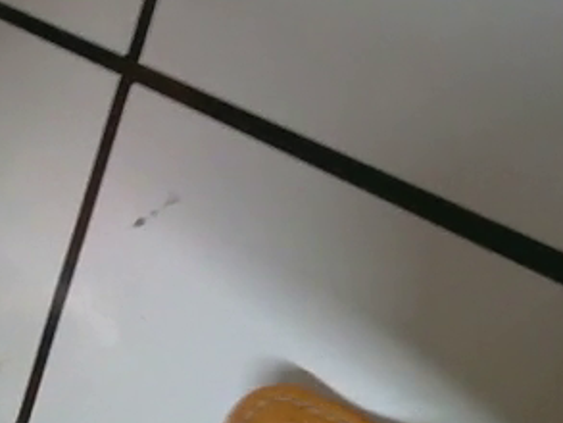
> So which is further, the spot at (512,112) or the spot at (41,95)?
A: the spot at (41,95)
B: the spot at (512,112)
A: the spot at (41,95)
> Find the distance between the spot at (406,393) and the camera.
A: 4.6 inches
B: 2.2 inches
A: 4.6 inches
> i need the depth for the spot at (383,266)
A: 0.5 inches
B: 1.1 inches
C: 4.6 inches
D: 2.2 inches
C: 4.6 inches
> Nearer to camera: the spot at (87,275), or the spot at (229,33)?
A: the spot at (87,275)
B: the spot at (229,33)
B: the spot at (229,33)
